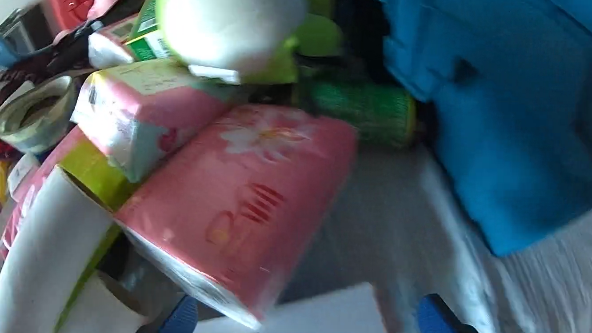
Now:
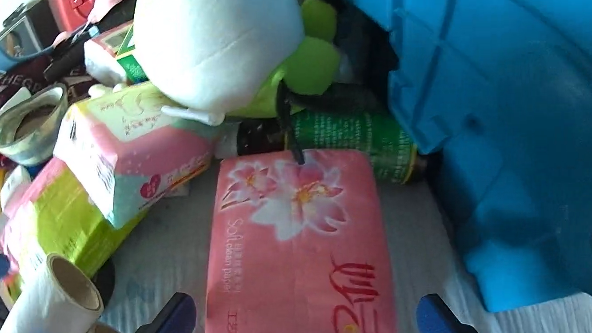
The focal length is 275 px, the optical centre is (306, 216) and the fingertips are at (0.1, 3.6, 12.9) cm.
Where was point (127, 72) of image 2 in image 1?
[137, 56]
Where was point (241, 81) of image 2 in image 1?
[259, 44]
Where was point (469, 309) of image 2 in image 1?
[478, 254]
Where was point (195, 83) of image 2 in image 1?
[218, 46]
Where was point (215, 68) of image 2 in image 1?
[237, 33]
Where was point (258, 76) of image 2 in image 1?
[273, 41]
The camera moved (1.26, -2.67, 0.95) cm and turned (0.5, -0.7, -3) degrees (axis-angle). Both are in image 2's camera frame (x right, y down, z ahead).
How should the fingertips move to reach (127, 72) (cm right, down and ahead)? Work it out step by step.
Match in image 1: (137, 56)
Lens distortion: too large to triangulate
Estimated depth: about 19.0 cm
Right of the camera: about -16.8 cm
Down from the camera: about -13.4 cm
Offset = (right, down, depth) - fingertips = (-16.8, -13.4, 19.0) - (0.1, 3.6, 12.9) = (-16.9, -17.0, 6.1) cm
Between the fingers? no
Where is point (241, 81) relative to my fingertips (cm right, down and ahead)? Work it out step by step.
Match in image 1: (259, 44)
Lens distortion: too large to triangulate
Estimated depth: about 14.5 cm
Right of the camera: about -3.9 cm
Down from the camera: about -8.0 cm
Offset = (right, down, depth) - fingertips = (-3.9, -8.0, 14.5) - (0.1, 3.6, 12.9) = (-4.0, -11.6, 1.6) cm
Between the fingers? no
